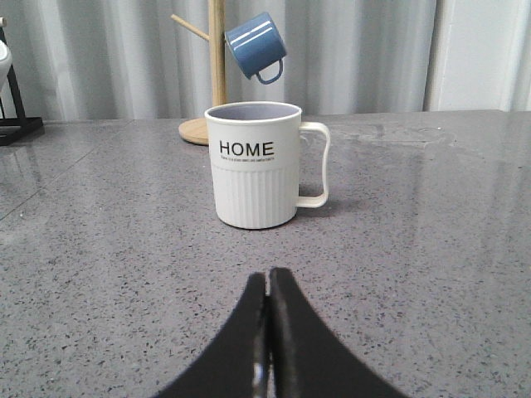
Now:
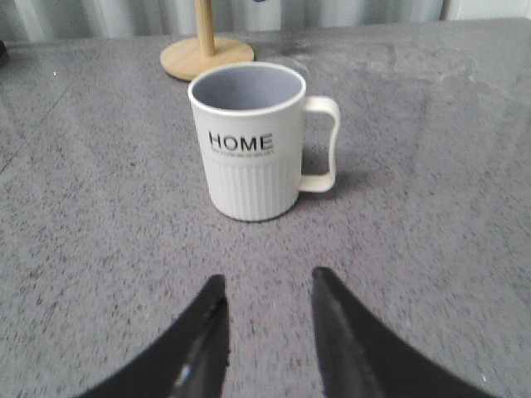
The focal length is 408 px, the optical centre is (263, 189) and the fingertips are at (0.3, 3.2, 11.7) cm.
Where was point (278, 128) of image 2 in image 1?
[278, 136]
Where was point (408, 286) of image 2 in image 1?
[395, 272]
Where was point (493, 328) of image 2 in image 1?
[473, 300]
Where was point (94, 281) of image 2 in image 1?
[106, 267]
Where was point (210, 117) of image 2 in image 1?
[221, 126]
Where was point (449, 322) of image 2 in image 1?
[432, 296]
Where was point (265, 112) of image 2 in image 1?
[268, 121]
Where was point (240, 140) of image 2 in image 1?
[245, 145]
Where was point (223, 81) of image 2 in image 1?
[233, 111]
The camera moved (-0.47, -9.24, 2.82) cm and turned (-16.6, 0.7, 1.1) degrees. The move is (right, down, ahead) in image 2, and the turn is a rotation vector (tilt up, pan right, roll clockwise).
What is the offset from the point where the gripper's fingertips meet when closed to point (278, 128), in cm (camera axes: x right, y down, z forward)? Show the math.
Same point in image 1: (278, 136)
Lens distortion: small
Corrected for the turn = (278, 136) rotated by (16.6, -0.7, -1.1) degrees = (272, 7)
Parallax in y = 7 - 128 = -121 px
Pixels from centre = 7 - 189 = -182 px
Depth = (focal length * move down - pixels from centre * move ahead) / parallax = (408 * (-9.24) - (-182) * 2.82) / (-121) = (-3769.92 - (-513.24)) / (-121) = -3256.68 / (-121) = 26.9 cm
Right of the camera = (x - centre x) * depth / focal length = (278 - 263) * 26.9 / 408 = 1.0 cm
Down from the camera = (y - centre y) * depth / focal length = (128 - 189) * 26.9 / 408 = -4.0 cm
From the fingertips = (right, down, depth) - fingertips = (1.0, -4.0, 26.9) - (0.3, 3.2, 11.7) = (0.7, -7.2, 15.2) cm
Between the fingers? no
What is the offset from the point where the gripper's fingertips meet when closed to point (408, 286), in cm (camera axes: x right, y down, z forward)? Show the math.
Same point in image 1: (395, 272)
Lens distortion: small
Corrected for the turn = (395, 272) rotated by (16.6, -0.7, -1.1) degrees = (388, 150)
Parallax in y = 150 - 286 = -136 px
Pixels from centre = 150 - 189 = -39 px
Depth = (focal length * move down - pixels from centre * move ahead) / parallax = (408 * (-9.24) - (-39) * 2.82) / (-136) = (-3769.92 - (-109.98)) / (-136) = -3659.94 / (-136) = 26.9 cm
Right of the camera = (x - centre x) * depth / focal length = (408 - 263) * 26.9 / 408 = 9.6 cm
Down from the camera = (y - centre y) * depth / focal length = (286 - 189) * 26.9 / 408 = 6.4 cm
From the fingertips = (right, down, depth) - fingertips = (9.6, 6.4, 26.9) - (0.3, 3.2, 11.7) = (9.3, 3.2, 15.2) cm
Between the fingers? no
